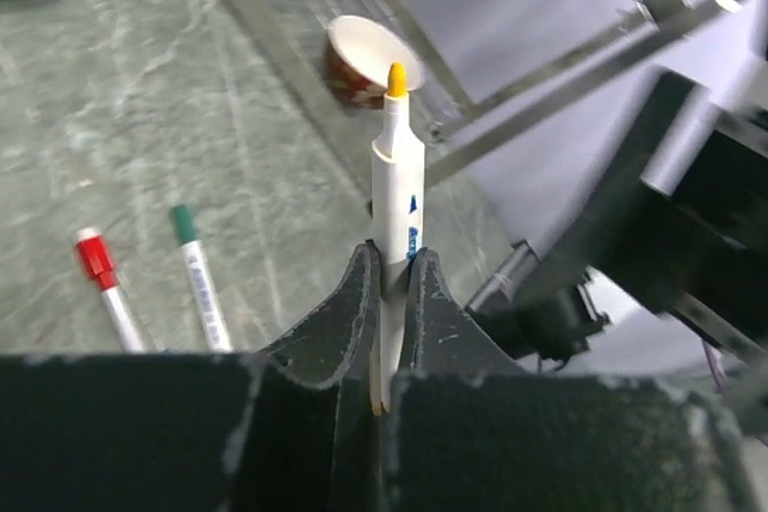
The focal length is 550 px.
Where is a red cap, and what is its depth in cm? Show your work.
Pixel: (95, 257)
Opposite edges: (83, 230), (108, 288)
Span in the image = √((108 − 83)² + (288 − 230)²) = 63 px
Real span ≈ 3.9 cm
Depth = focal length × real span / span in the image = 550 × 3.9 / 63 = 34.0 cm
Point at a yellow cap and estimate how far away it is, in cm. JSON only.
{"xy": [398, 74], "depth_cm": 12.5}
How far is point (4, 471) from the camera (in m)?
0.030
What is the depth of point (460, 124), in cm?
82.7
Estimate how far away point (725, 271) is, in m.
0.239
